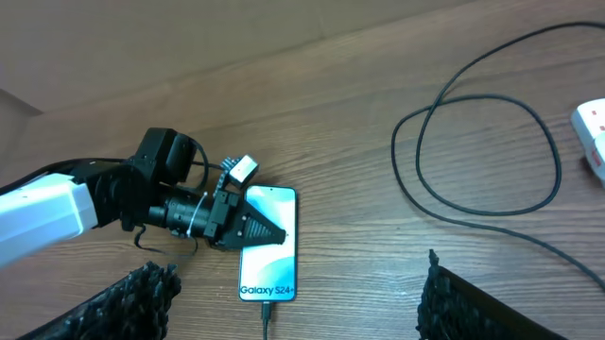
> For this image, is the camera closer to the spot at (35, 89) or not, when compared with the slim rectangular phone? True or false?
false
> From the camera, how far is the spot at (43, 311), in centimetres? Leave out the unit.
55
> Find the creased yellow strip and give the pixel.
not in this picture
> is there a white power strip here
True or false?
true
